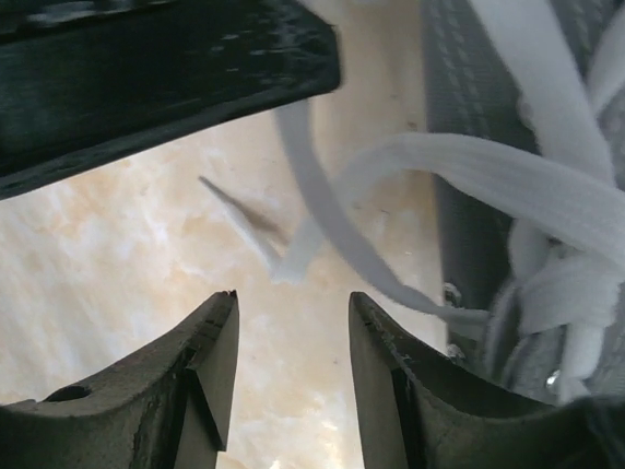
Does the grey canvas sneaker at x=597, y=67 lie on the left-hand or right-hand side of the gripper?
right
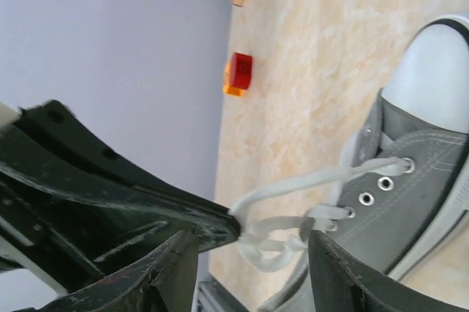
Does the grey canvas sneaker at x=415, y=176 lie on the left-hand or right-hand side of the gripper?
right
